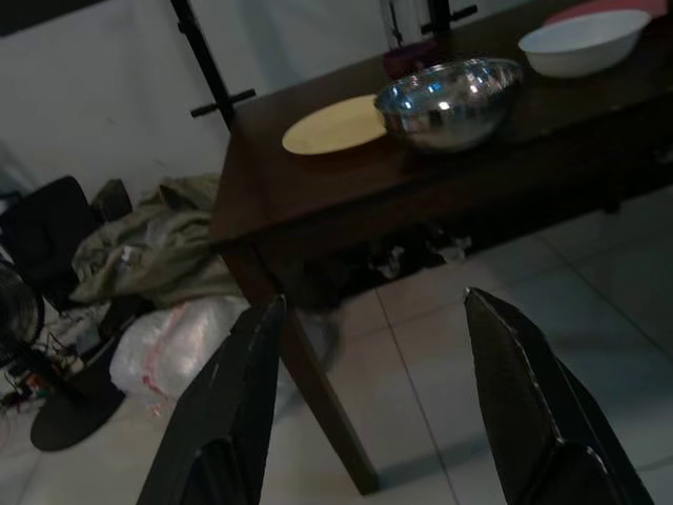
### Quick one: the spot at pixel [196, 225] nearer the lens than the spot at pixel [633, 123]?
A: Yes
B: No
B

### Distance of the spot at pixel [639, 481] from the lens?
A: 5.5 in
B: 11.6 in
C: 1.3 in
D: 2.6 in
D

### Looking at this photo, what's the depth of the spot at pixel [128, 230]?
A: 50.8 in
B: 30.9 in
A

### Depth reading at the spot at pixel [487, 412]?
A: 2.5 in
B: 5.8 in
C: 3.8 in
C

### Estimate how far from the lens the spot at pixel [85, 288] is.
A: 45.6 in
B: 80.0 in
A

